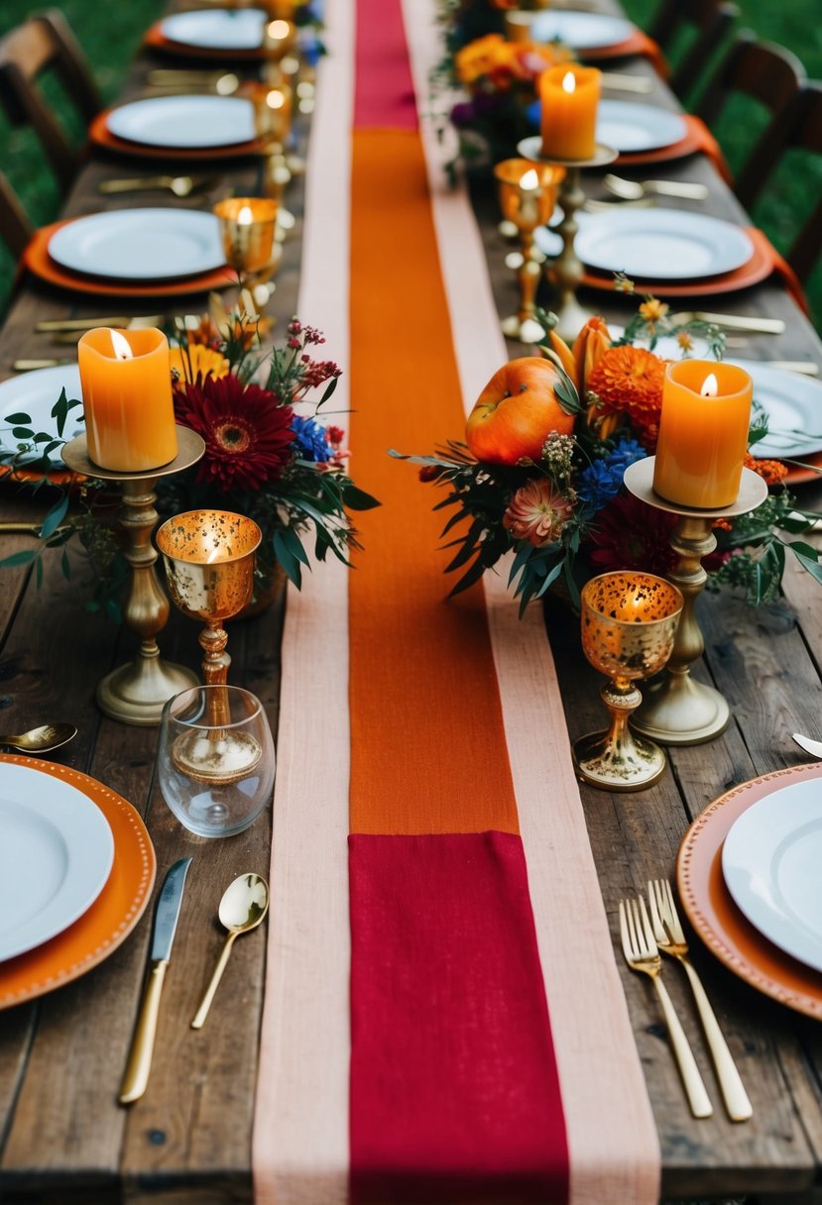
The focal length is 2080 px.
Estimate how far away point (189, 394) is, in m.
1.707
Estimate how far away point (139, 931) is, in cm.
147.8
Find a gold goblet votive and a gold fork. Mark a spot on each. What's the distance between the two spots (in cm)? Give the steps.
Gold goblet votive: at (625, 659), depth ≈ 155.4 cm
Gold fork: at (704, 1009), depth ≈ 141.6 cm
Difference across the image ≈ 23.7 cm
Depth difference = 155.4 − 141.6 = 13.8 cm
Straight-line distance = √(difference across the image² + depth difference²) = √(23.7² + 13.8²) = 27.4 cm
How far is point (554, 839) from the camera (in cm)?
157.1
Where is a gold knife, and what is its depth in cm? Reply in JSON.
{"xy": [153, 983], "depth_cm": 142.7}
